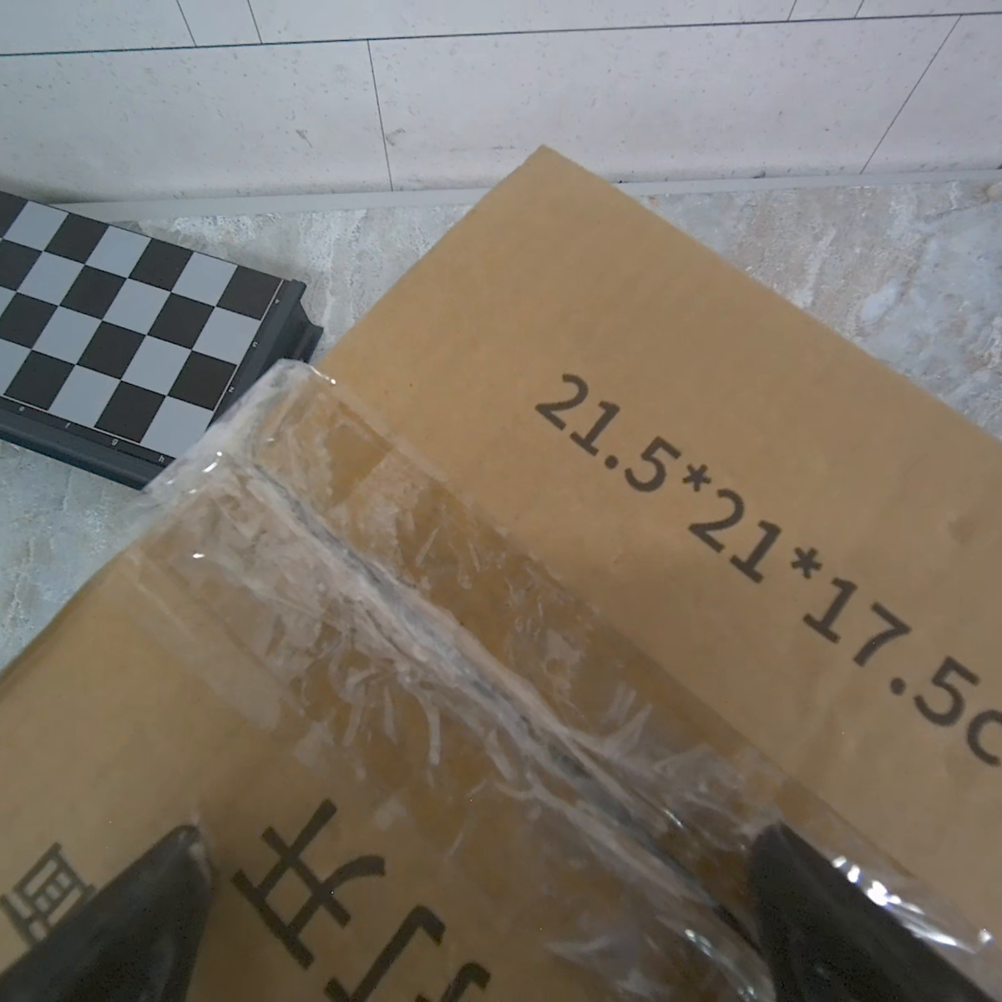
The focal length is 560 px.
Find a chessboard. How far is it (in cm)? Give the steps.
Position in the image: (83, 339)
Endpoints: (23, 444), (92, 219)
Size in pixels = √((92 - 23)² + (444 - 219)²) = 235 px
Real size ≈ 13.2 cm
Distance from the camera = focal length × real size / size in pixels = 560 × 13.2 / 235 = 31.5 cm
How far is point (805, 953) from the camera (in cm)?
7.8
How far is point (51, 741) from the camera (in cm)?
9.7
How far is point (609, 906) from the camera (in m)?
0.089
